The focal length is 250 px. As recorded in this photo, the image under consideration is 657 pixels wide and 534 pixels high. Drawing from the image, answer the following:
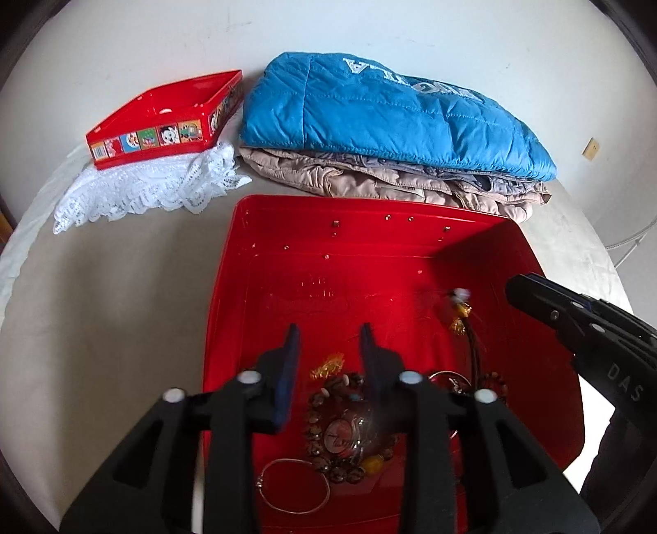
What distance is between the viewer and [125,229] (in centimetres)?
21.7

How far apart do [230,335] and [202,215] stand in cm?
15.2

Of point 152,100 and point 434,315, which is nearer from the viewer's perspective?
point 434,315

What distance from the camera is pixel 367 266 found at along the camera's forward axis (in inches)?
8.87

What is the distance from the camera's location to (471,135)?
9.54 inches

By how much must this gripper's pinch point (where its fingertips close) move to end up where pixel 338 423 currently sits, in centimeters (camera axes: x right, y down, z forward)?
(0.6, 5.9, 0.4)

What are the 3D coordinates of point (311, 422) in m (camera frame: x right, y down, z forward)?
(-0.011, 0.095, 0.137)

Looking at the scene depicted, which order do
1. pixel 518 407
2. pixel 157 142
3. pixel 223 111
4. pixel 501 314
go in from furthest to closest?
pixel 223 111, pixel 157 142, pixel 501 314, pixel 518 407

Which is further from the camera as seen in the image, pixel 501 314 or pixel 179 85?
pixel 179 85

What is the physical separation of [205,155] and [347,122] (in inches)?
6.50

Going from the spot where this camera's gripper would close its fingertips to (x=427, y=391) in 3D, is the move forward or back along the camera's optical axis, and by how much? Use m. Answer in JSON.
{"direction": "back", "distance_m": 0.060}

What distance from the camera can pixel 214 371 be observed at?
0.11 metres

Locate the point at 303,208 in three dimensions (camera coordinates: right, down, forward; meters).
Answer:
(-0.019, -0.045, 0.178)

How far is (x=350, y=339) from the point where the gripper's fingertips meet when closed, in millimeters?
60

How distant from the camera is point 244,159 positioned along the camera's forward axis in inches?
10.88

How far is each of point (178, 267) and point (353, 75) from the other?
30.3 cm

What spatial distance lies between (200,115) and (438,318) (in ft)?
1.14

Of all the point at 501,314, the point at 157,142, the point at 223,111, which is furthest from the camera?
the point at 223,111

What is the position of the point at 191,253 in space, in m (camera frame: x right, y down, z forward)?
(-0.129, -0.016, 0.210)

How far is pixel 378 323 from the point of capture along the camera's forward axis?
0.644 feet

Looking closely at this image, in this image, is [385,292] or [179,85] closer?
[385,292]

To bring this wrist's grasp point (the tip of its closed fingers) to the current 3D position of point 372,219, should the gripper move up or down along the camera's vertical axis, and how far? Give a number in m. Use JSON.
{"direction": "up", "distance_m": 0.075}

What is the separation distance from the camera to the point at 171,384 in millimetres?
144

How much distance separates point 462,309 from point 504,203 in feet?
0.70

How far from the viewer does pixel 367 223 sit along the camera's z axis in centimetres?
19.8

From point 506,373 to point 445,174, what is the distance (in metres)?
0.24

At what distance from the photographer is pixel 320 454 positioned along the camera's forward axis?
0.12 metres
